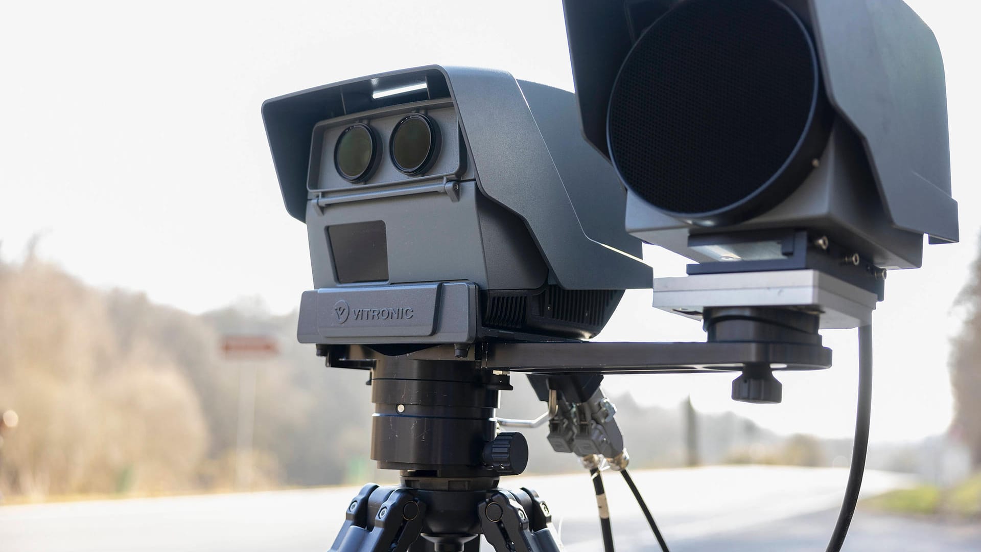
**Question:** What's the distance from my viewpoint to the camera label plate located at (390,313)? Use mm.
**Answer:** 1040

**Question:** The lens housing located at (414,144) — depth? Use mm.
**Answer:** 1050

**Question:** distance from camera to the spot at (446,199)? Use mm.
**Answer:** 1028

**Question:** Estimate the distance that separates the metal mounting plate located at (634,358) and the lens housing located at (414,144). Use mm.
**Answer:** 277

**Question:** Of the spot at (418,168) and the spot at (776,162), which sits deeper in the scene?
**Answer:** spot at (418,168)

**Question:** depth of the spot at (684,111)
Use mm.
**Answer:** 872

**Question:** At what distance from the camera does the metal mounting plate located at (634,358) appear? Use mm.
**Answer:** 964

